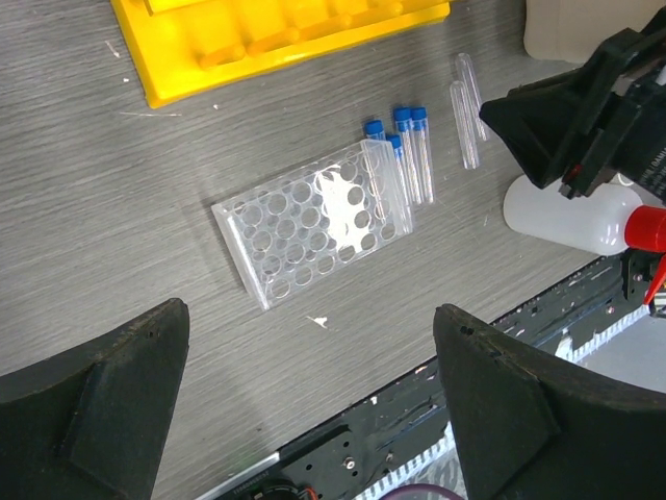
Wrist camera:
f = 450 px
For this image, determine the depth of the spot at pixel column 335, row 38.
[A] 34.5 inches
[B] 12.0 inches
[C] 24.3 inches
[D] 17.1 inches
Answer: [B]
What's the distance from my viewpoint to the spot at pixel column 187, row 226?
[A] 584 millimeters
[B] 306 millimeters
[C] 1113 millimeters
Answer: [B]
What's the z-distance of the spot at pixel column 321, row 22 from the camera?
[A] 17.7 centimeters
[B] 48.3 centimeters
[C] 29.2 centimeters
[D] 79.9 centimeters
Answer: [C]
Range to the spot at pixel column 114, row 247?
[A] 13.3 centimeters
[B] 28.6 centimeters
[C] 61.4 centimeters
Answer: [B]
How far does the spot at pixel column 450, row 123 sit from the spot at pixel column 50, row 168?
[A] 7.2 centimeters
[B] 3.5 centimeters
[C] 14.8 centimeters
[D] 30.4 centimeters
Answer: [D]
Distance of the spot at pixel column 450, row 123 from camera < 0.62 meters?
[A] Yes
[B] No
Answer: [A]
